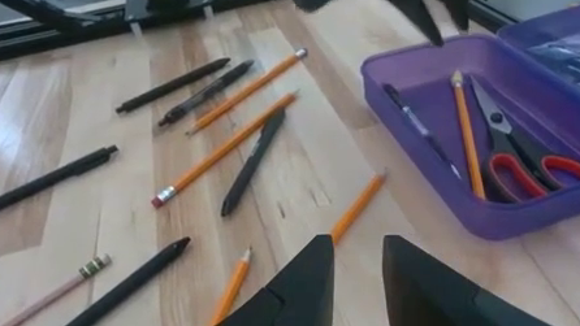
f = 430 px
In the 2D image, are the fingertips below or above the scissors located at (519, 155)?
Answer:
In the 2D image, the fingertips are below the scissors located at (519, 155).
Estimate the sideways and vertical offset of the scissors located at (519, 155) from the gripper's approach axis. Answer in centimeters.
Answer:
The gripper should go 14 centimeters right and 4 centimeters down.
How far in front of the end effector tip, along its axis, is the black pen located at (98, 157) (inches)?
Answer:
11 inches more.
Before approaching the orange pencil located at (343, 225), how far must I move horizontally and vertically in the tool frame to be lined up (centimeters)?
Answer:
Go 1 centimeter right and 8 centimeters down.
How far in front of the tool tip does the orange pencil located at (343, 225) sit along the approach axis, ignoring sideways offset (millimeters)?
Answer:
171 millimeters ahead.
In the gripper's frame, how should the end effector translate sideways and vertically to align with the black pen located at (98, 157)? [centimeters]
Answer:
Shift 21 centimeters left and 6 centimeters down.
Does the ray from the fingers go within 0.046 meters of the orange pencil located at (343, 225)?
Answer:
Nope
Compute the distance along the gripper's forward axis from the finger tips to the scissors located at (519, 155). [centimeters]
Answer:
Estimated 22 centimeters.
